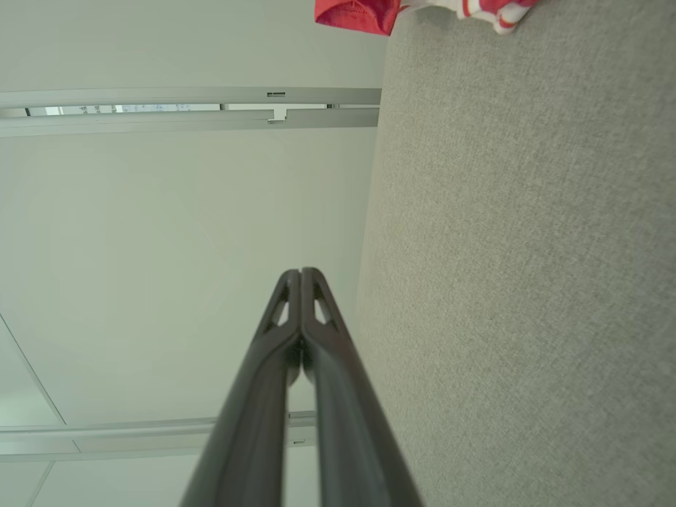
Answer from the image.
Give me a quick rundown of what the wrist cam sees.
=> A gray gripper points out over a plain gray fabric-like surface, with pale wall or cabinet panels on the left. Part of a red item and something red-and-white striped show at the top edge. The view looks rotated sideways.
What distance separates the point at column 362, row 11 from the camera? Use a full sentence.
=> From where the picture was taken, the point at column 362, row 11 is about 10.0 inches away.
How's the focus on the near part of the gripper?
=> Blurry, out of focus up close.
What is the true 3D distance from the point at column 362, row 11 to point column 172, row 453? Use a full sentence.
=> The actual distance between the point at column 362, row 11 and point column 172, row 453 is close to 55.3 inches.
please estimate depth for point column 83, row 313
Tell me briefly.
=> Point column 83, row 313 sits 33.1 inches from the camera.
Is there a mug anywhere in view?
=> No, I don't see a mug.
